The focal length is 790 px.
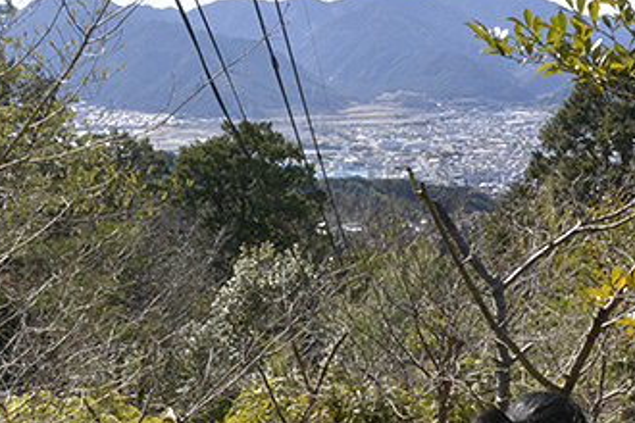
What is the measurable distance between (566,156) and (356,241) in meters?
11.2

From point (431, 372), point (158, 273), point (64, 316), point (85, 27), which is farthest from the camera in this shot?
point (158, 273)

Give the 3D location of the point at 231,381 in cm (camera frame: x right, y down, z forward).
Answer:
(-59, 117, 553)

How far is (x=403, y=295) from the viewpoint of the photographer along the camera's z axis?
804 cm

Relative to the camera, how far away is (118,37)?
4345 millimetres

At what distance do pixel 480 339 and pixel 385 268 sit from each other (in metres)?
1.45

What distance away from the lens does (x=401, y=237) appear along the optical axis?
11.1 meters

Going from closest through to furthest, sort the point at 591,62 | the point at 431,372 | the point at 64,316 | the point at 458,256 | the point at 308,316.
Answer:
the point at 591,62 → the point at 458,256 → the point at 64,316 → the point at 431,372 → the point at 308,316

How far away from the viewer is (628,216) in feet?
8.87

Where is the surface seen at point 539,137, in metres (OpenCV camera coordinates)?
(6.45, -2.16, 22.92)

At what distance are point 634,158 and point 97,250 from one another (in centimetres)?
977

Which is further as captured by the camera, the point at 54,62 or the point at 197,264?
the point at 197,264

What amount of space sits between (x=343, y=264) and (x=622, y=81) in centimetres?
829

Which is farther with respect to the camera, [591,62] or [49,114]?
[49,114]

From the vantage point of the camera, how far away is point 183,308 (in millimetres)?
13366

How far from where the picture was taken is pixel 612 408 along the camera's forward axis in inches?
303

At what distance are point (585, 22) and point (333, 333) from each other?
287 inches

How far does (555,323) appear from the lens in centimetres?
839

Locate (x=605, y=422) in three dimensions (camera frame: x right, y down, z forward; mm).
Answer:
(2734, 1996, 7636)

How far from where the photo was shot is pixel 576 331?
7.20 meters

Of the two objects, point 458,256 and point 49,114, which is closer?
point 458,256

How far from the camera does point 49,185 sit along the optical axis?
269 inches

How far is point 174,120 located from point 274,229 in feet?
56.6
